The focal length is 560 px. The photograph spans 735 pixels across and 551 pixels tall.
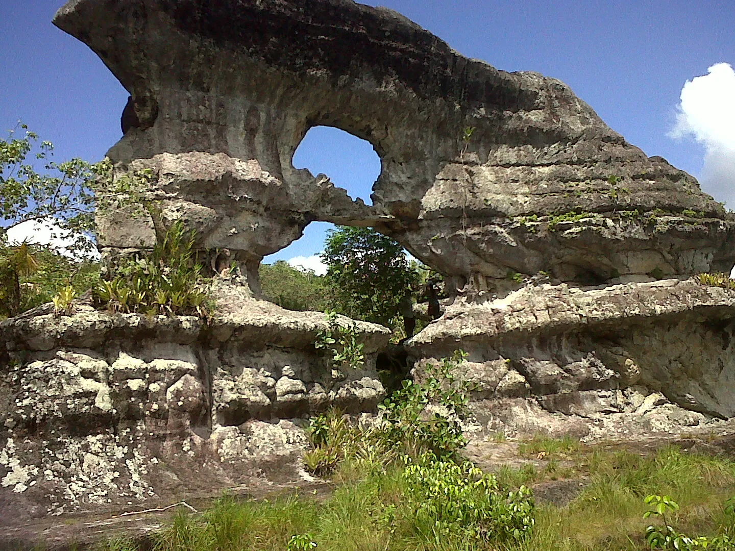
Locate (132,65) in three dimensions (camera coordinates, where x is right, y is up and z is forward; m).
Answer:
(-4.20, 3.75, 10.09)

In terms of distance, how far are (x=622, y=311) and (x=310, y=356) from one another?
6.36m

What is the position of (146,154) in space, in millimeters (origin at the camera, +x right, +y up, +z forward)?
(-3999, 2191, 10211)

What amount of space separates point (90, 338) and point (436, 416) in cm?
462

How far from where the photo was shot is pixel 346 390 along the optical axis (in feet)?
30.0

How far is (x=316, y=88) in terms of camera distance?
11.4m

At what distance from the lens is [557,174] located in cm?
1290

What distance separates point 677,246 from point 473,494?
9.57m

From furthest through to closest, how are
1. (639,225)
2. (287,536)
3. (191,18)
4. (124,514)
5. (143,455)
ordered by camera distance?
(639,225) → (191,18) → (143,455) → (124,514) → (287,536)

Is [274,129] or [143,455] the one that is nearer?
[143,455]

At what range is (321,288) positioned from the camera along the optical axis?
65.3 ft

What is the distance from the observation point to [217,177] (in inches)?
400

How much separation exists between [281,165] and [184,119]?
2.02m

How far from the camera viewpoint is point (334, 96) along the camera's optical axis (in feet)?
38.2

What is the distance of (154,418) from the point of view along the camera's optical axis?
716cm

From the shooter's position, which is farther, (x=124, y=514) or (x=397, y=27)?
(x=397, y=27)

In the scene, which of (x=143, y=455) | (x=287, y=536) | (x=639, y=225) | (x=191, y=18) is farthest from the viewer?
(x=639, y=225)

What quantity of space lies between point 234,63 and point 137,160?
2.56 metres

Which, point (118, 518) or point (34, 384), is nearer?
point (118, 518)

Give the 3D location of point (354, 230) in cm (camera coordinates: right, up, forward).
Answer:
(-37, 128, 1625)

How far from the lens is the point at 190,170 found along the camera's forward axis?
10109 millimetres

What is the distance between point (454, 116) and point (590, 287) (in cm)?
492

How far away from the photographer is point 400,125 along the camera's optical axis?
1264 cm
